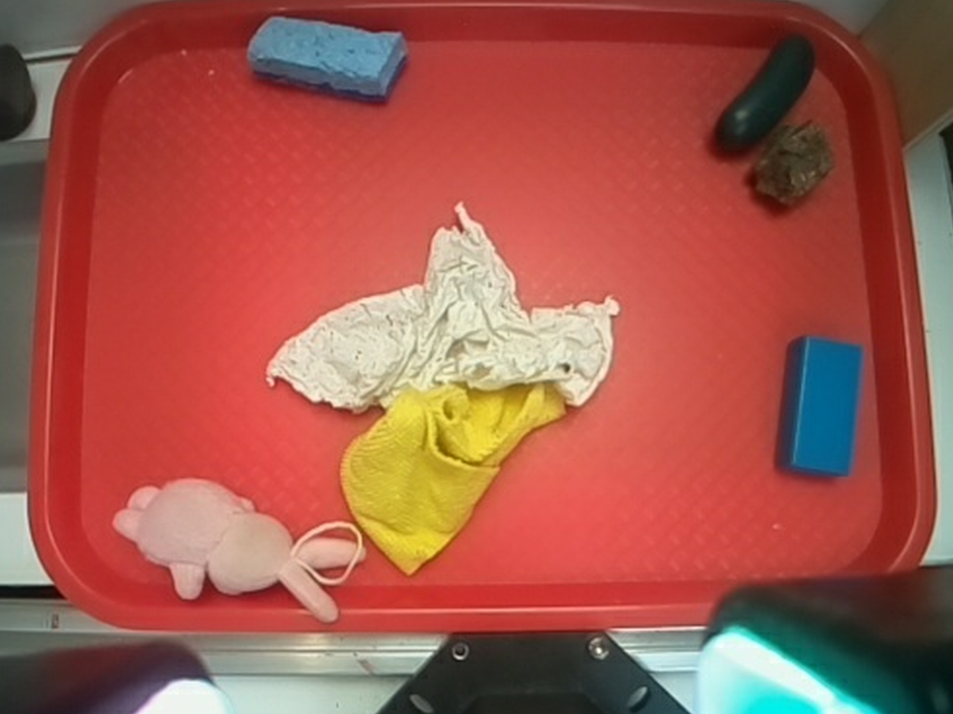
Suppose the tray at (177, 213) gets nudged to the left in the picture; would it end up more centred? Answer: no
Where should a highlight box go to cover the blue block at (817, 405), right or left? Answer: right
